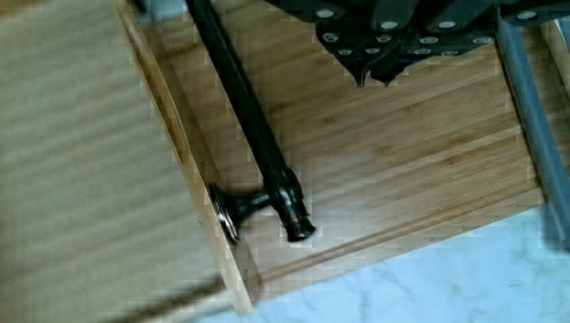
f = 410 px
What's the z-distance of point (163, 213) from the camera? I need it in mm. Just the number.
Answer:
384
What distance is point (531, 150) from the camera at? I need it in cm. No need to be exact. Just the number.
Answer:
38
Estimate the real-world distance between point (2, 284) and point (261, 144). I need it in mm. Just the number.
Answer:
277
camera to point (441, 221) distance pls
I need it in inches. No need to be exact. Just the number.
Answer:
15
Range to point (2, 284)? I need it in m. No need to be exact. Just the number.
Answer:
0.38
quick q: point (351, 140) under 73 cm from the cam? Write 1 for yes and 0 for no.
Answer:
1
